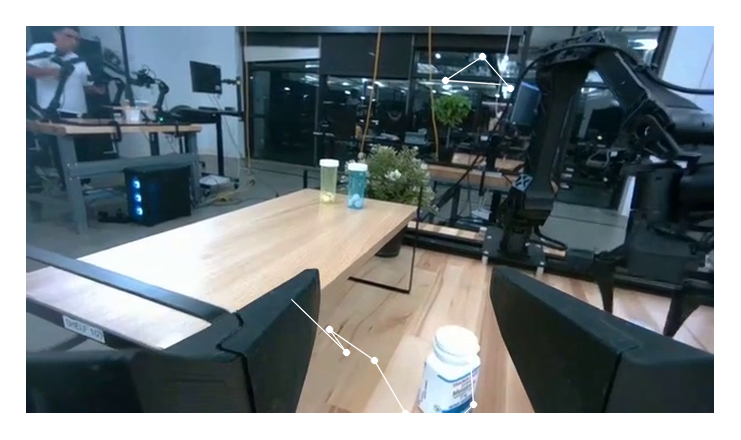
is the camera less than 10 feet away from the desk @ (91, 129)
yes
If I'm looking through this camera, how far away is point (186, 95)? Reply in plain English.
13.6 feet from the camera.
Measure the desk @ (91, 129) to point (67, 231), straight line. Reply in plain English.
Straight line: 2.7 feet.
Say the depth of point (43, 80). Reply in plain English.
8.3 feet or so.
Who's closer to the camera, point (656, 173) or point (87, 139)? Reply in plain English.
Going with point (656, 173).
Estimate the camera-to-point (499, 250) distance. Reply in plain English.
Estimated at 2.4 feet.
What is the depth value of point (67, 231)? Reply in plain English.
The camera is 8.3 feet from point (67, 231).
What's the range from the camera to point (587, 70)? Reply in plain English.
The camera is 1.9 feet from point (587, 70).
